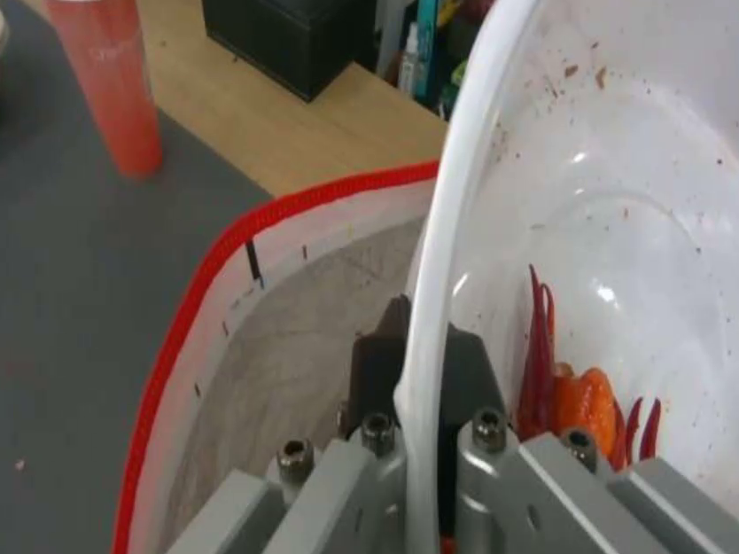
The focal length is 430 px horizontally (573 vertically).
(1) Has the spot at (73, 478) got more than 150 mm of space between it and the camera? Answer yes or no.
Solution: Yes.
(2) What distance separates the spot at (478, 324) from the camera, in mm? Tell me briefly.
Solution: I'd estimate 173 mm.
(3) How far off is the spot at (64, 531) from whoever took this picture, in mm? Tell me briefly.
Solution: Looks like 344 mm.
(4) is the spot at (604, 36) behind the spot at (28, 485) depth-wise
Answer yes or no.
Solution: No.
